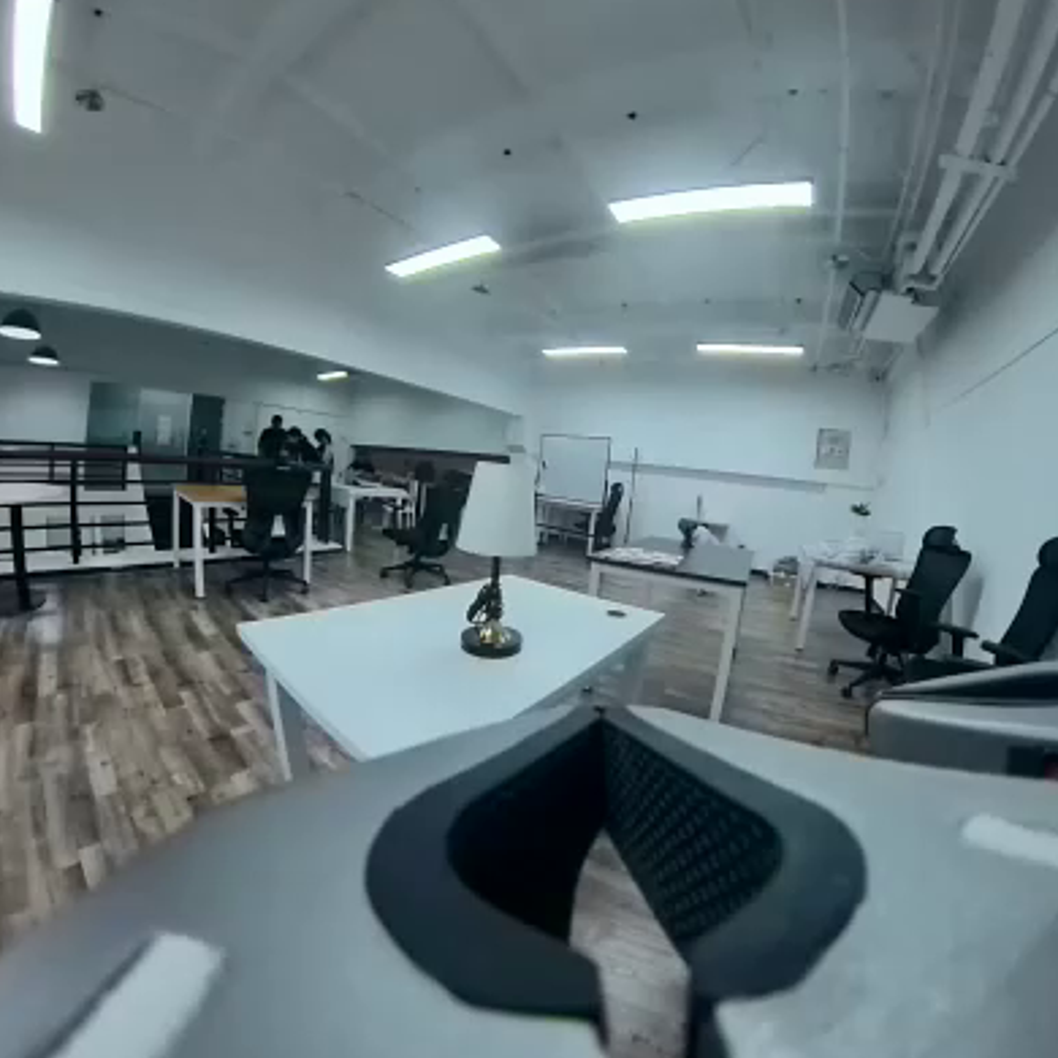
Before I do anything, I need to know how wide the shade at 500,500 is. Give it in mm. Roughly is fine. approximately 129 mm
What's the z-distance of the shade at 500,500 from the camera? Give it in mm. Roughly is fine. approximately 753 mm
